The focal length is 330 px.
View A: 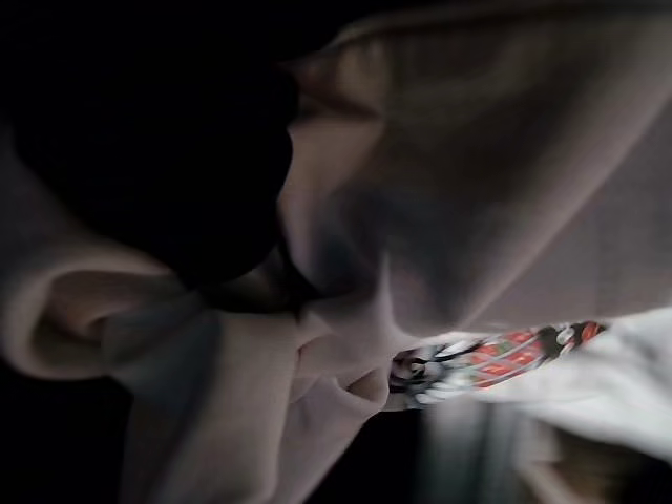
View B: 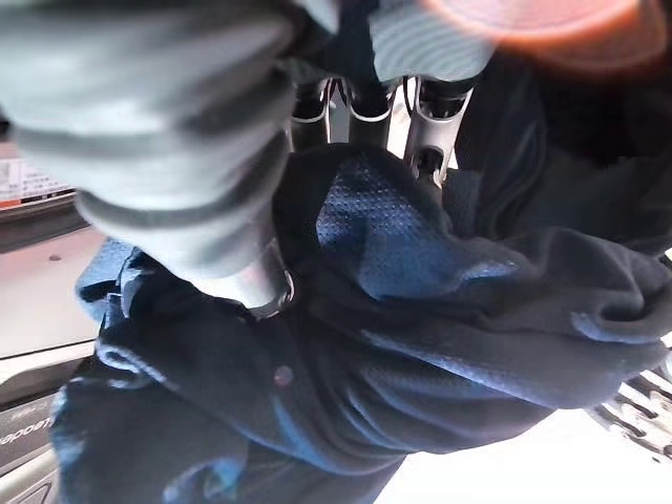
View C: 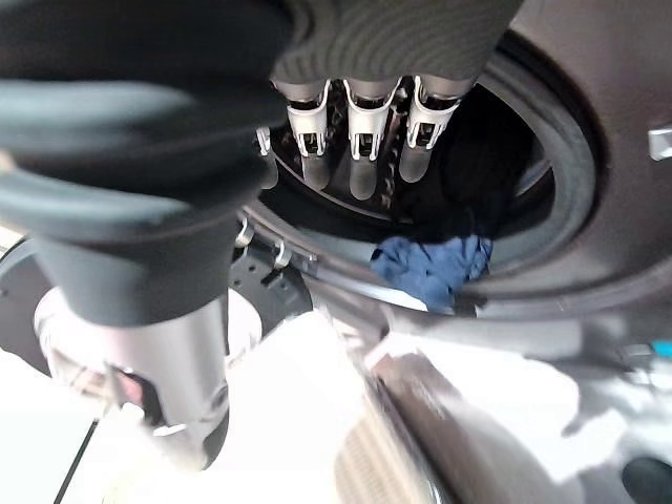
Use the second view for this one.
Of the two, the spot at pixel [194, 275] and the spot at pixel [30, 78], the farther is the spot at pixel [194, 275].
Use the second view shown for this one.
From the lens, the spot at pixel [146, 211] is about 0.046 m away.
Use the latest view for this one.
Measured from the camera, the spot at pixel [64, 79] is 0.045 m away.
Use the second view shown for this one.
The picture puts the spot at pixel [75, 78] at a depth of 0.031 m.
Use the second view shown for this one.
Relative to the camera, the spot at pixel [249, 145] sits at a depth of 0.043 m.
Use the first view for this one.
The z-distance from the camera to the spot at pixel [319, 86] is 0.073 m.
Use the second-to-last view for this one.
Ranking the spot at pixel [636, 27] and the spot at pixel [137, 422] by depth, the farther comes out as the spot at pixel [636, 27].
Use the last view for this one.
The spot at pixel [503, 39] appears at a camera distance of 0.130 m.
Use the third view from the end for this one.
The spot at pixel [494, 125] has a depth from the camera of 0.074 m.
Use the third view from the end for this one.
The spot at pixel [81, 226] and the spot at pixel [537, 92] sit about 0.101 m from each other.
